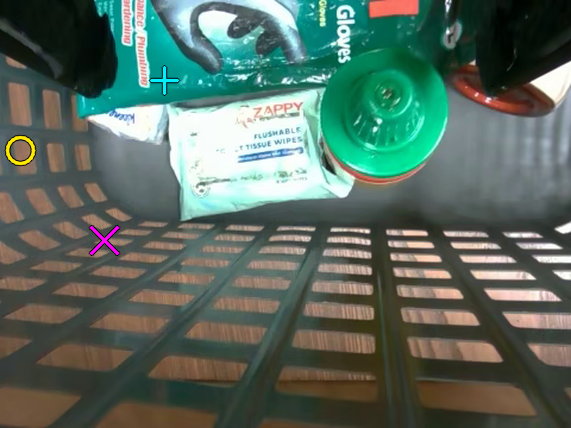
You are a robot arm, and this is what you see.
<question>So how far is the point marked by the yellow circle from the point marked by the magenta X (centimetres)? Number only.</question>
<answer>7.5</answer>
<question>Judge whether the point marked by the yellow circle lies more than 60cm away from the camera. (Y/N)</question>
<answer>N</answer>
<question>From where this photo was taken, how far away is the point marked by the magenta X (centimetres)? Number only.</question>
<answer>23.3</answer>
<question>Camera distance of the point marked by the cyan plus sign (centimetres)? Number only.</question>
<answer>24.7</answer>
